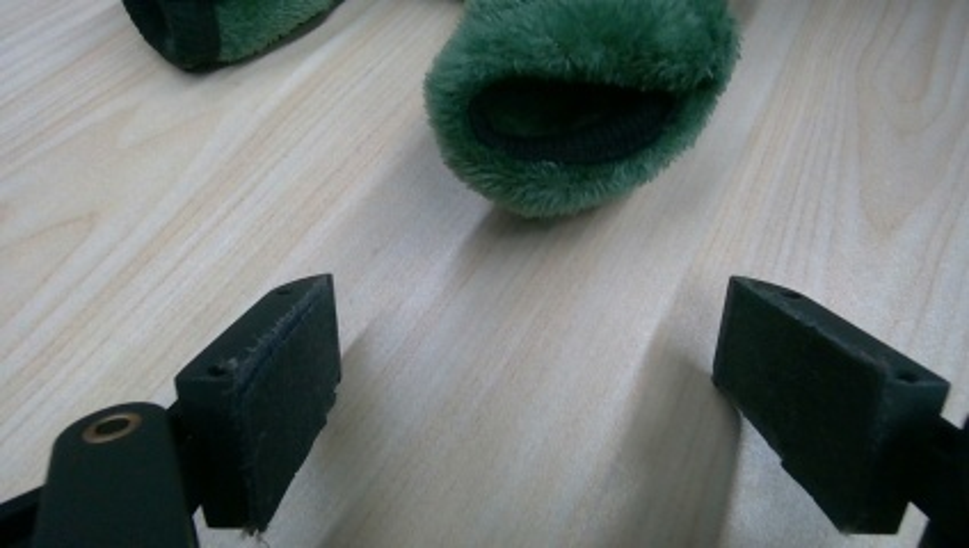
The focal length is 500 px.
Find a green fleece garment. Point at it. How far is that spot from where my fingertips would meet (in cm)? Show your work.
Where the fingertips would meet: pixel (529, 302), depth: about 11.2 cm
Green fleece garment: pixel (574, 101), depth: about 9.9 cm
Ahead = object depth - fingertip depth = 9.9 - 11.2 = -1.3 cm
Right of the fingertips: about 0.8 cm
Down from the fingertips: about -4.1 cm
Total distance = sqrt(ahead^2 + right^2 + down^2) = sqrt((-1.3)^2 + 0.8^2 + (-4.1)^2) = 4.4 cm
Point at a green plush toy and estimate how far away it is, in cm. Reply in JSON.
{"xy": [206, 33], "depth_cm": 13.3}
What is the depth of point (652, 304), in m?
0.110
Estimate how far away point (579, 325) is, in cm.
10.8
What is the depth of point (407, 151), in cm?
13.1
